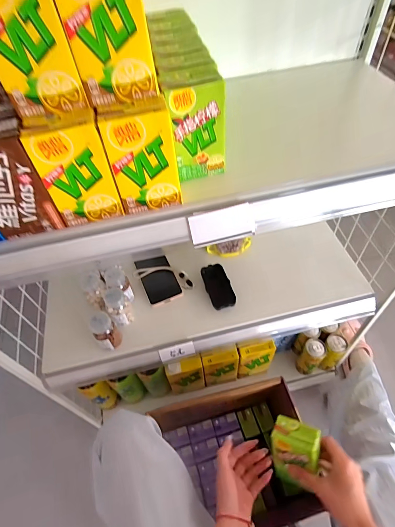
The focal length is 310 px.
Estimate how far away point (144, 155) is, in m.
0.302
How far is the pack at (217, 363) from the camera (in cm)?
85.7
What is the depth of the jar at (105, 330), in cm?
59.9
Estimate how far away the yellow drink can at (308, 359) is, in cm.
89.1
